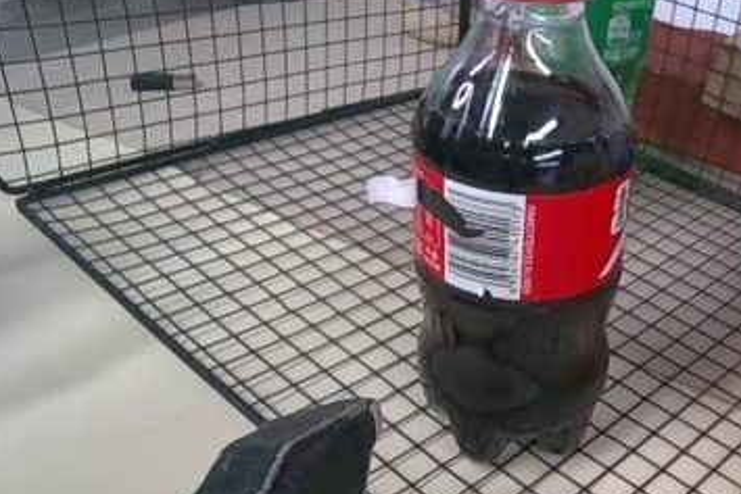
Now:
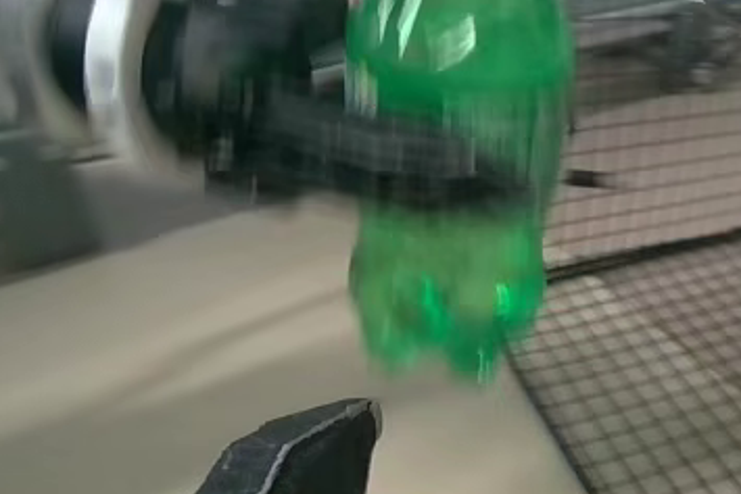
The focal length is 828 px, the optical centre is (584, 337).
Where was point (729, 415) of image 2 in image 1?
[336, 266]
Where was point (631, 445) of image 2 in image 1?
[228, 307]
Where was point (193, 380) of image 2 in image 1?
out of view
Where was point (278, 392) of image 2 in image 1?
out of view
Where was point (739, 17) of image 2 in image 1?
out of view
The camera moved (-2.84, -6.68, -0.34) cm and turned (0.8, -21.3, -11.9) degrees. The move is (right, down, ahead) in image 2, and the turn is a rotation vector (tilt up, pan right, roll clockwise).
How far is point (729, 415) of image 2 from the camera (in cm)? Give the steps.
Match in image 1: (336, 266)
Lens distortion: small
Corrected for the turn = (336, 266) rotated by (-0.8, 21.3, 11.9) degrees = (667, 264)
Parallax in y = 264 - 415 = -151 px
Pixels from centre = 264 - 337 = -73 px
Depth = (focal length · move down - pixels from centre · move ahead) / parallax = (828 · (-6.68) - (-73) · (-0.34)) / (-151) = (-5531.04 - 24.82) / (-151) = -5555.86 / (-151) = 36.8 cm
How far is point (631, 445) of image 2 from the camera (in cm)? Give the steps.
Match in image 1: (228, 307)
Lens distortion: small
Corrected for the turn = (228, 307) rotated by (-0.8, 21.3, 11.9) degrees = (565, 284)
Parallax in y = 284 - 445 = -161 px
Pixels from centre = 284 - 337 = -53 px
Depth = (focal length · move down - pixels from centre · move ahead) / parallax = (828 · (-6.68) - (-53) · (-0.34)) / (-161) = (-5531.04 - 18.02) / (-161) = -5549.06 / (-161) = 34.5 cm
